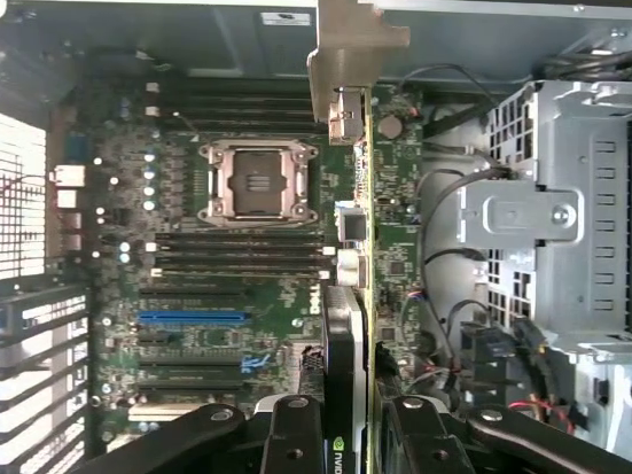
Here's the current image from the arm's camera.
does the point at <559, 172> sit closer to the lens than the point at <344, 332> does
Return a boolean.
Answer: false
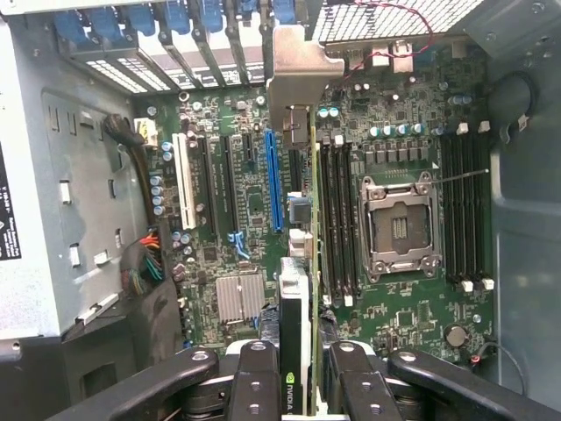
does the point at <397, 193> sit closer to the lens than the point at <370, 12> does
Return a boolean.
Answer: false
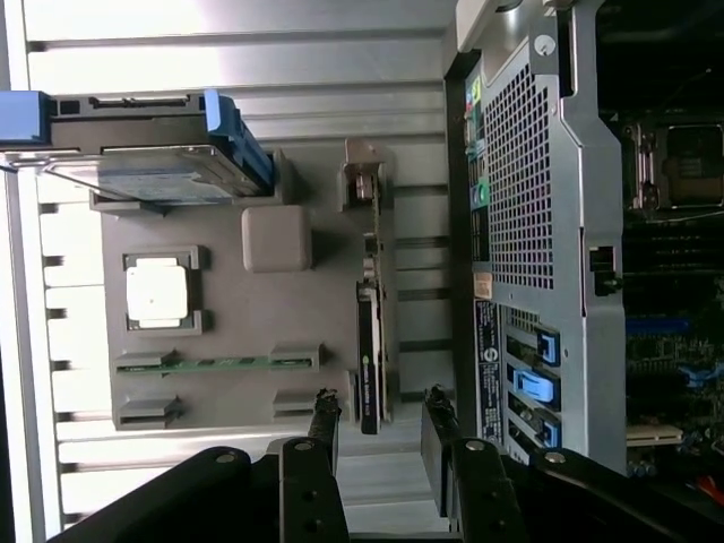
does the point at <497, 147> sit closer to the lens than the point at <408, 414> does
Return a boolean.
Answer: true
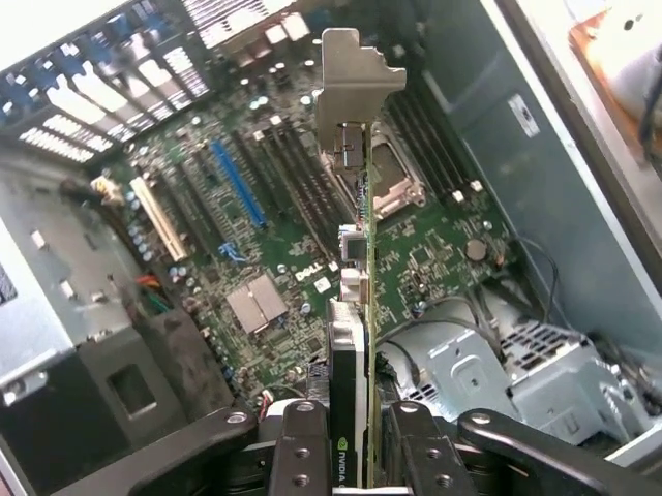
does the point at <214, 219> sit closer to the lens than the point at <131, 58> does
Return a boolean.
Answer: false
